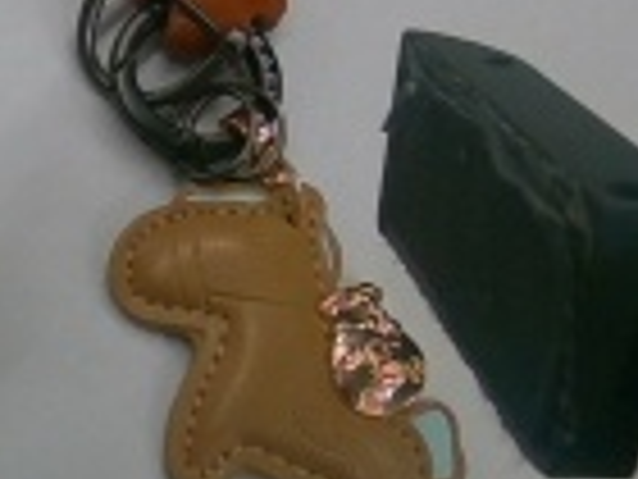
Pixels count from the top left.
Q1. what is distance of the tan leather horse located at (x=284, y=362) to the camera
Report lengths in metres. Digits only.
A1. 0.143

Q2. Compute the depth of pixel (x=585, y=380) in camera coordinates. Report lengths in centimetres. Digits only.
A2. 8.8

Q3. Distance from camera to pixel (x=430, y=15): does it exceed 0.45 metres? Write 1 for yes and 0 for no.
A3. 0

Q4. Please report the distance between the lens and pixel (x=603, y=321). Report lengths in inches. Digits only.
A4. 3.4

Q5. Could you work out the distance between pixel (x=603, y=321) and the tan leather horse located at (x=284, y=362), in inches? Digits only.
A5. 2.5

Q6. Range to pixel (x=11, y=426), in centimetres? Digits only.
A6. 13.2

